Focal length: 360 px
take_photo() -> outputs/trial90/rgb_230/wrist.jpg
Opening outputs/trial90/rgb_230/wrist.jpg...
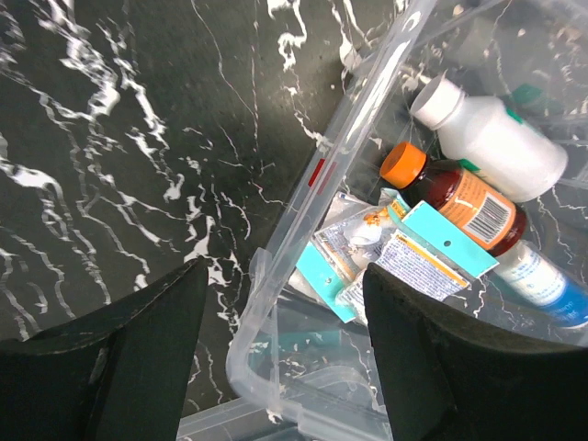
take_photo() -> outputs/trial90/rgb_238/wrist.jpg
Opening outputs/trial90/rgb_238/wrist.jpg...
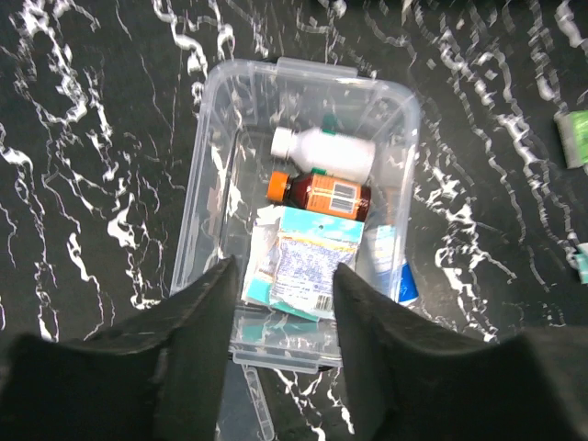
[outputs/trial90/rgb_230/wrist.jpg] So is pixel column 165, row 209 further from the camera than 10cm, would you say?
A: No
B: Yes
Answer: B
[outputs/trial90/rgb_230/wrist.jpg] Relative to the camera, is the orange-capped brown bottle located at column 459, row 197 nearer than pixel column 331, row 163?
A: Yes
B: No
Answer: B
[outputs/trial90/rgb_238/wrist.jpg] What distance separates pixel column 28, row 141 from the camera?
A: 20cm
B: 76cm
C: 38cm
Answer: C
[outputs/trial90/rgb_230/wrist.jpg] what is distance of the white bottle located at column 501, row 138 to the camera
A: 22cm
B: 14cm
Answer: A
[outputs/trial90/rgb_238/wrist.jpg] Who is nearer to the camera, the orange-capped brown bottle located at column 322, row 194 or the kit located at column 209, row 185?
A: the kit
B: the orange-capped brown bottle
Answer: A
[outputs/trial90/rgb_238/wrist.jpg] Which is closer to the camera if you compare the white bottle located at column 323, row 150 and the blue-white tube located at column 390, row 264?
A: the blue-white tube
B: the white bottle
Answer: A
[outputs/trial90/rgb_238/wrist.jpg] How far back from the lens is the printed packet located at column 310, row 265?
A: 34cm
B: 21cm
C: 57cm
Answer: A
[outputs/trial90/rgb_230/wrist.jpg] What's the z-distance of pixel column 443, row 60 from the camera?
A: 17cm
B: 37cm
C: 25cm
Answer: C
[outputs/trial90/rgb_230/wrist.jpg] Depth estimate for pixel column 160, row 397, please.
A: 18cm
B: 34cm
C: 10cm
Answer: C
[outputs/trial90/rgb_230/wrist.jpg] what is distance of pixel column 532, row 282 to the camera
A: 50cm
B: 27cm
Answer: B
